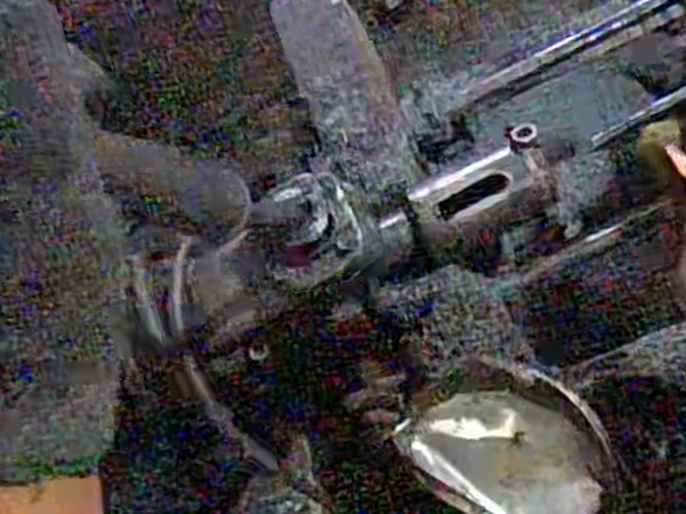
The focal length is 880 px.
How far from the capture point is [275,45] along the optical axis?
24.50 inches

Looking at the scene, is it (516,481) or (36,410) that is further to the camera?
(516,481)

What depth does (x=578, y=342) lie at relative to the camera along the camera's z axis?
1.995ft

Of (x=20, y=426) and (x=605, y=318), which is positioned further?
(x=605, y=318)

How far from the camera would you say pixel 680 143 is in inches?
23.55

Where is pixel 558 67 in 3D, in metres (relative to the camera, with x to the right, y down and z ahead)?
(0.159, -0.140, 0.645)

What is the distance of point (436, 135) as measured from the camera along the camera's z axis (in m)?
0.654

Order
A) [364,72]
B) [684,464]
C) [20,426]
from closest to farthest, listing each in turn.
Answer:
[20,426] < [684,464] < [364,72]

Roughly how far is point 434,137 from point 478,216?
0.086 m

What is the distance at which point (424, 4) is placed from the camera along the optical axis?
0.643 m

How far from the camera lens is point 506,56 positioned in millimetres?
650

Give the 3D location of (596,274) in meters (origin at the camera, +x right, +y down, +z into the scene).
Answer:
(0.176, 0.012, 0.607)

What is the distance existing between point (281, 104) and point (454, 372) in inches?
8.83

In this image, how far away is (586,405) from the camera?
1.864 feet

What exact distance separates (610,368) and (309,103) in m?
0.283

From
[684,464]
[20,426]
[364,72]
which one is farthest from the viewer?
[364,72]

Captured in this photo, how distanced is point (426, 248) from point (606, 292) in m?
0.130

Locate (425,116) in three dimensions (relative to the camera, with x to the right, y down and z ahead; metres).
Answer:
(0.062, -0.105, 0.653)

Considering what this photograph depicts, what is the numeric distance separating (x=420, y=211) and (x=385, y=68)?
12.1 centimetres

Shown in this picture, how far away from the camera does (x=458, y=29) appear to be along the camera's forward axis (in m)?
0.648

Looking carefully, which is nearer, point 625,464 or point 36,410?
point 36,410

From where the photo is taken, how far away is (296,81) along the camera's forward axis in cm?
62.9

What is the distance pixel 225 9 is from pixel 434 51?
15.6 centimetres
